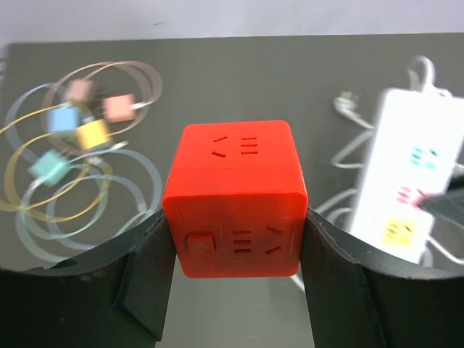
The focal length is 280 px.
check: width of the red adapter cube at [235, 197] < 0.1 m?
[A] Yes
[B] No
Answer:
A
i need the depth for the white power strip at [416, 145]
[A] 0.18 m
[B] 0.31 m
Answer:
B
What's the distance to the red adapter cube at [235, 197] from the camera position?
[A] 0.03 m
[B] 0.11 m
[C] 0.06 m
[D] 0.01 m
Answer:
B
